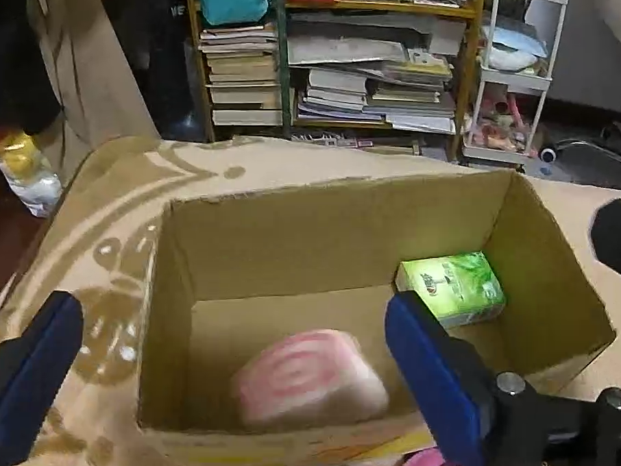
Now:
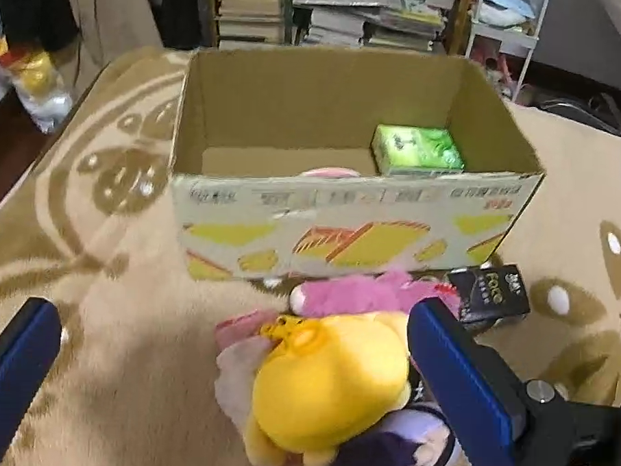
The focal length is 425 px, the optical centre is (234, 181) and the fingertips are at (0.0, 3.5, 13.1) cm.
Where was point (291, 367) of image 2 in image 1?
out of view
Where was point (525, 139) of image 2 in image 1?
[592, 289]
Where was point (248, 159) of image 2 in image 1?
[246, 311]
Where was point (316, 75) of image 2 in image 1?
[321, 212]
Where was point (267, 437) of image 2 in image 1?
out of view
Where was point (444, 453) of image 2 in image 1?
out of view
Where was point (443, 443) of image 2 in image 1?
out of view
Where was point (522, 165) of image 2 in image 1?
[592, 333]
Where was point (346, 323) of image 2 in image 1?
out of view
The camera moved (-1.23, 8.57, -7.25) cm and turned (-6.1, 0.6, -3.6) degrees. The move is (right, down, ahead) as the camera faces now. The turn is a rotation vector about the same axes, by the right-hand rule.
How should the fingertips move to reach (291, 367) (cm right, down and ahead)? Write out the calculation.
Same point in image 1: out of view, so can't triangulate
Estimated depth ≈ 21.2 cm
Right of the camera ≈ 3.0 cm
Down from the camera ≈ 10.1 cm
Offset = (right, down, depth) - fingertips = (3.0, 10.1, 21.2) - (0.0, 3.5, 13.1) = (3.0, 6.6, 8.1) cm
Between the fingers? no
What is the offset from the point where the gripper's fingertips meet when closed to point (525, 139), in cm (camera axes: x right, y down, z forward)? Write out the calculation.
Same point in image 1: (592, 289)
Lens distortion: too large to triangulate
Estimated depth ≈ 24.8 cm
Right of the camera ≈ 20.5 cm
Down from the camera ≈ -3.0 cm
Offset = (right, down, depth) - fingertips = (20.5, -3.0, 24.8) - (0.0, 3.5, 13.1) = (20.5, -6.5, 11.7) cm
Between the fingers? no
